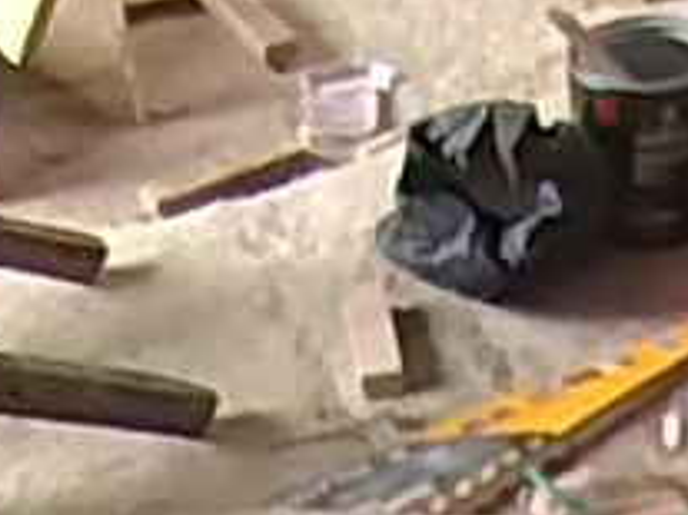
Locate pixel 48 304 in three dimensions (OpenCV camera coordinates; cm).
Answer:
(-19.4, 3.0, 140.0)

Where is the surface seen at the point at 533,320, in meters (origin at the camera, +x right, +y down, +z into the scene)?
(0.117, 0.039, 1.315)

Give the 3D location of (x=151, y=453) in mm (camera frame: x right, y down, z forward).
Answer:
(-111, 113, 1237)

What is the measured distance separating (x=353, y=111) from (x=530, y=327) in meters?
0.416

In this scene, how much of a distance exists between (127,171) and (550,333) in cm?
44.1

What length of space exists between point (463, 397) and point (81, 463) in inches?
8.93

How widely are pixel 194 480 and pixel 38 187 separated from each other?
0.457 m

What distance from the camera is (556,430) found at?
1222 mm

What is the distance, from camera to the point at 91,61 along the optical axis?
5.359 ft

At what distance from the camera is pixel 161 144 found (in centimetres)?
164.2

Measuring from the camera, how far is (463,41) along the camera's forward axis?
1.752 metres

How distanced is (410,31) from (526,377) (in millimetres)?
545

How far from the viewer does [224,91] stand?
1.713m

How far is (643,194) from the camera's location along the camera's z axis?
1345mm

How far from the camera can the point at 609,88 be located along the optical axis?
1.317 metres

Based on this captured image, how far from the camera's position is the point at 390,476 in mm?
1209

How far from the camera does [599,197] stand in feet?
4.361

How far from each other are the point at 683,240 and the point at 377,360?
22.7 centimetres
